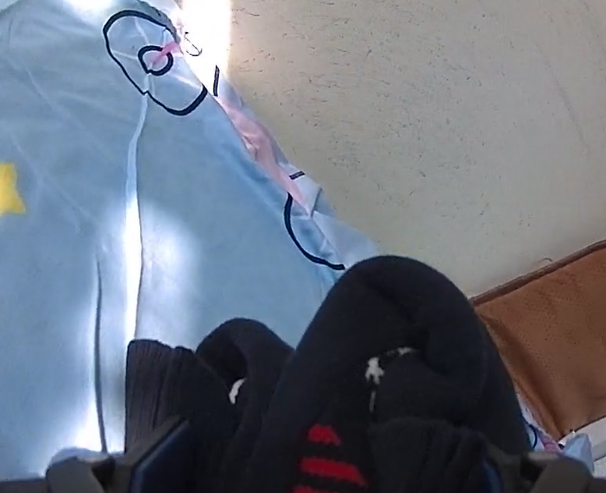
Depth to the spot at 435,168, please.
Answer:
50.7 centimetres
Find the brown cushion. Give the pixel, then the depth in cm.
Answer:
574,335, 62.7 centimetres
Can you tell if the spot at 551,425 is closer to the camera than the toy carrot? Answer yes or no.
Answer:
not in the image
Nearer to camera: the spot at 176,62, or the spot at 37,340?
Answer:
the spot at 37,340
